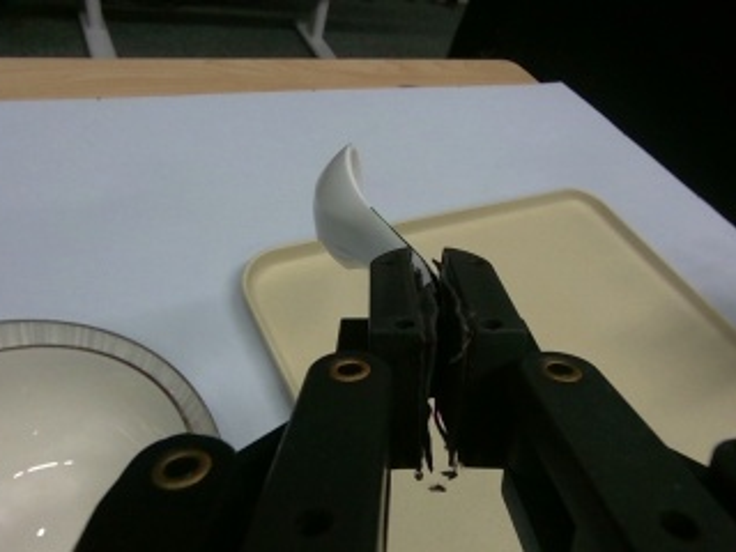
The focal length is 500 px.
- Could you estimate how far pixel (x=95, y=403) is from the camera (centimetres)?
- 21.2 centimetres
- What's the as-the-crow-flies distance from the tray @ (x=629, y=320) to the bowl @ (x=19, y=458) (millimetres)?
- 413 millimetres
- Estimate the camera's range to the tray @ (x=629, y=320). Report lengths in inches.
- 16.0 inches
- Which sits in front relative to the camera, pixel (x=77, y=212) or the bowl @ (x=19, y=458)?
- the bowl @ (x=19, y=458)
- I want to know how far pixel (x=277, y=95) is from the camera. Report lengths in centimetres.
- 49.0 centimetres
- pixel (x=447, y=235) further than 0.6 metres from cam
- no
